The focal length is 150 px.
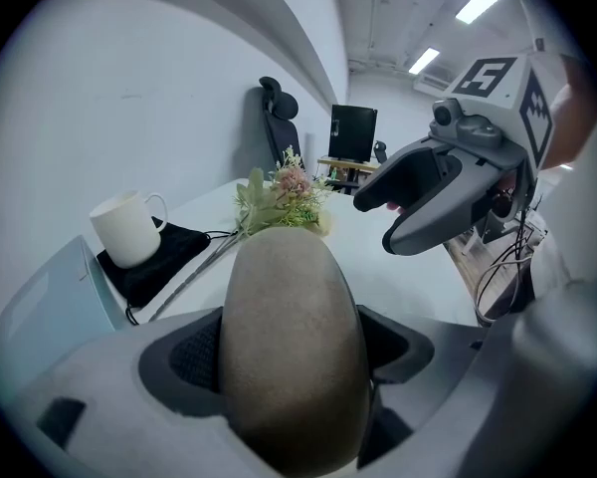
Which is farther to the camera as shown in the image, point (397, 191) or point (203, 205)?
point (203, 205)

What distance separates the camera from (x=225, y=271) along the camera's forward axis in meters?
0.172

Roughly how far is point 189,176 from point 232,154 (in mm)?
214

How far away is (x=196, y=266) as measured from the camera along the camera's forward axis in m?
0.173

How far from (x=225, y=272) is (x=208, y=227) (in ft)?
0.411

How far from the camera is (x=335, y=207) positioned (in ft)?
1.144

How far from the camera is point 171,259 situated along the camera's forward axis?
0.516 ft

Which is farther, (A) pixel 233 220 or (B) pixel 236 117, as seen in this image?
(B) pixel 236 117

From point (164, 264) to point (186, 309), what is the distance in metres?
0.071

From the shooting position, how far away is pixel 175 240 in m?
0.190

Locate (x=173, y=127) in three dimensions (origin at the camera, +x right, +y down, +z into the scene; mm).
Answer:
(-318, -285, 257)

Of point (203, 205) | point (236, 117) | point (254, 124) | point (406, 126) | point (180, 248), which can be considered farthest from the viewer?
point (406, 126)

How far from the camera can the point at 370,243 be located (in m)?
0.243

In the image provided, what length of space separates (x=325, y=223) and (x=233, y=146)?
50.4 cm

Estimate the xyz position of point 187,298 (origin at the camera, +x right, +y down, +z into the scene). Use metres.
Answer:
(-0.120, 0.066, 0.135)

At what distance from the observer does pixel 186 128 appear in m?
0.293

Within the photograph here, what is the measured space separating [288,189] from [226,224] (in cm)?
13.4

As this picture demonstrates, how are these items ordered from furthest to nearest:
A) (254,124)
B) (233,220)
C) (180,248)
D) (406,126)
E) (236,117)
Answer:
1. (406,126)
2. (254,124)
3. (236,117)
4. (233,220)
5. (180,248)

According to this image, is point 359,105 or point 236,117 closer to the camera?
point 236,117

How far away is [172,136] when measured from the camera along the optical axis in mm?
265

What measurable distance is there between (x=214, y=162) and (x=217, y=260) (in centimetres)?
41.8

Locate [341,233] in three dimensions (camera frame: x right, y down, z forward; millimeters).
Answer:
(77, -9, 260)

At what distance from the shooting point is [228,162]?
0.493 m
